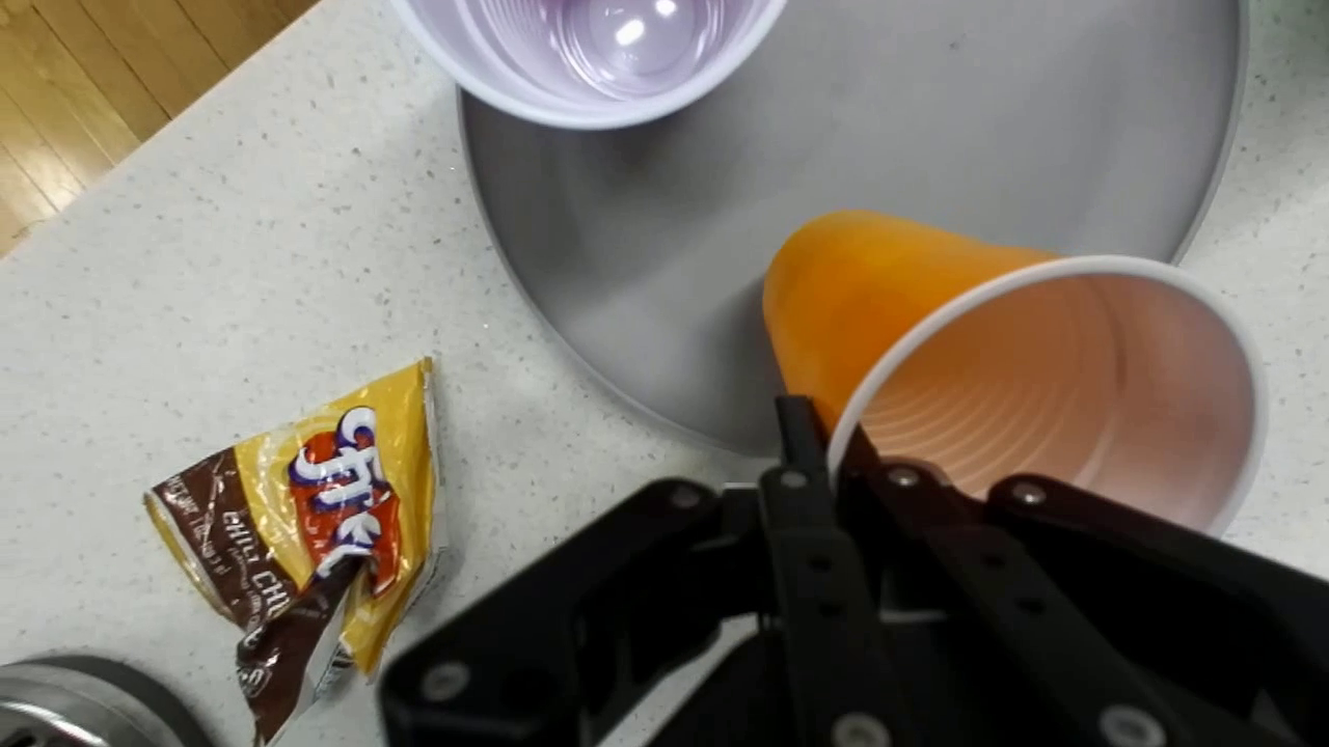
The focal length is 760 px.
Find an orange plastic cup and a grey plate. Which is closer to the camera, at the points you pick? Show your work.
Orange plastic cup: at (1012, 359), depth ≈ 20.1 cm
Grey plate: at (1012, 120), depth ≈ 27.0 cm
Depths: 20.1 < 27.0
Closer: orange plastic cup
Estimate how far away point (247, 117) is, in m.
0.280
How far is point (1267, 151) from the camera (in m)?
0.274
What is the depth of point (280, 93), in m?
0.278
